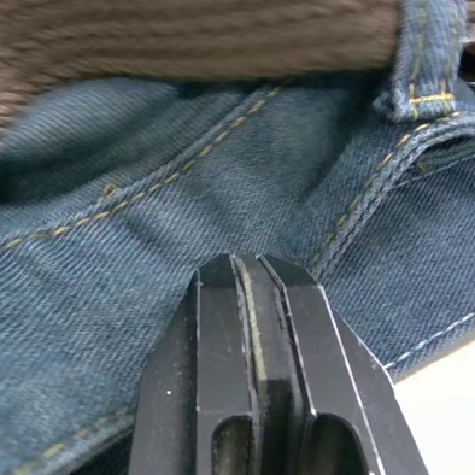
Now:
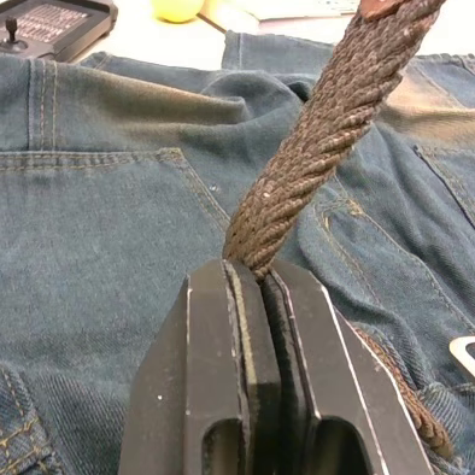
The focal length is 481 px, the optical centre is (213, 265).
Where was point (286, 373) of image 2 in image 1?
on the gripper
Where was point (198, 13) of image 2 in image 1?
out of view
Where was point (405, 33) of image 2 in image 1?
moved
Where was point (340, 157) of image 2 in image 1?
moved
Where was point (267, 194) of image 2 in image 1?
moved
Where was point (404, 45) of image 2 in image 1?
moved
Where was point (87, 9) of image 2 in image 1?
out of view
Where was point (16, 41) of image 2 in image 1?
out of view
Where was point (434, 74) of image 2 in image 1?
out of view
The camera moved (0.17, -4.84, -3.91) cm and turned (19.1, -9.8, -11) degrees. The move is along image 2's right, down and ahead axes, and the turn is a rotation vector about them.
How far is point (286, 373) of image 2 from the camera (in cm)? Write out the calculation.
Same point in image 1: it moves with the camera, so can't triangulate
Depth ≈ 6.3 cm
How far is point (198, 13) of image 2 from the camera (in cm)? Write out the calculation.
Same point in image 1: out of view, so can't triangulate
Depth ≈ 59.1 cm
